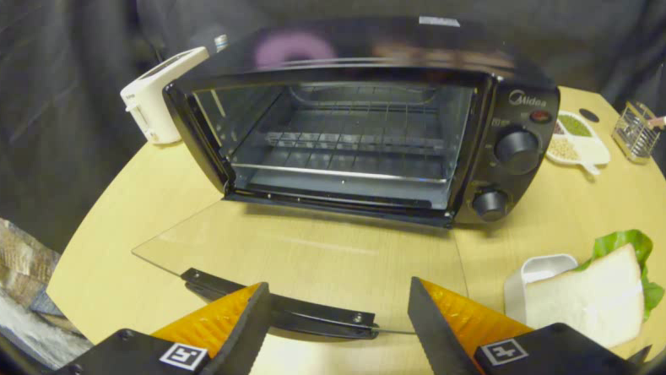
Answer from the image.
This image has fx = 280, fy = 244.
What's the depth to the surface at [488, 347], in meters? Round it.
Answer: 0.07
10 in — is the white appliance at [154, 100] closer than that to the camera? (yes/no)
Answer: No.
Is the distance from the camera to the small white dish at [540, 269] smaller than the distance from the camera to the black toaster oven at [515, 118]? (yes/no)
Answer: No.
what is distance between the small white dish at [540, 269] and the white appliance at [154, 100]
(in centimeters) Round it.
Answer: 65
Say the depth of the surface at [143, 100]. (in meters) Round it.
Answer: 0.41
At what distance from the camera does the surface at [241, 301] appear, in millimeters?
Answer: 120
